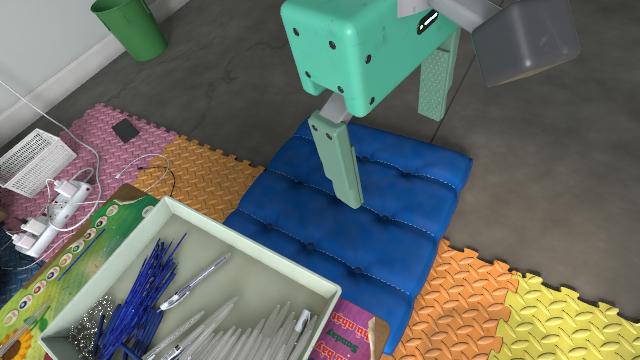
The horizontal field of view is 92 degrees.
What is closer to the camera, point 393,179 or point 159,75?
point 393,179

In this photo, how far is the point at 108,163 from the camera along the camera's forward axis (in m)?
1.20

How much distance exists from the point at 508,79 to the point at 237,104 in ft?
4.06

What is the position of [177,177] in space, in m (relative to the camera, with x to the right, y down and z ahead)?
(-0.491, -0.009, 1.078)

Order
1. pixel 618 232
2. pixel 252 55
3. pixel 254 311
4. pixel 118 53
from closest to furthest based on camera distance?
pixel 254 311 → pixel 618 232 → pixel 252 55 → pixel 118 53

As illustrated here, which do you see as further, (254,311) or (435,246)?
(435,246)

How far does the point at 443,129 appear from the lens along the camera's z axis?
970mm

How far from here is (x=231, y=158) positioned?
107.3cm

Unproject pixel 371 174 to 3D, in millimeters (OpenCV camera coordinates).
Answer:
(139, -15, 846)

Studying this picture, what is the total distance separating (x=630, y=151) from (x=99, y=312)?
48.14 inches

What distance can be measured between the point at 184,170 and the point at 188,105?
373 millimetres

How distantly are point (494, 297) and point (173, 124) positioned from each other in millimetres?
1232

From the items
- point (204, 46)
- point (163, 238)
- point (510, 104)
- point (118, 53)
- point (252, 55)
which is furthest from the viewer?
point (118, 53)

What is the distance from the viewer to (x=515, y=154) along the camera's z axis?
868 mm

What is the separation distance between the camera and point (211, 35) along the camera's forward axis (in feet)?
5.36

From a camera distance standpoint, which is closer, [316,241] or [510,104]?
[316,241]

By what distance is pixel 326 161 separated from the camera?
211 millimetres

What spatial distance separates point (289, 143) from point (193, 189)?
1.167 ft

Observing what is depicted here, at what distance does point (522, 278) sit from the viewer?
2.231 ft

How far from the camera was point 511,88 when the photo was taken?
1.01 meters

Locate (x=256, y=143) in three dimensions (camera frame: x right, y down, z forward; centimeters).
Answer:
(-22.4, -12.9, 110.5)

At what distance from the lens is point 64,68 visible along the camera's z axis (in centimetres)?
154.4

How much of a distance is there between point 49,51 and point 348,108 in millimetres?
1935
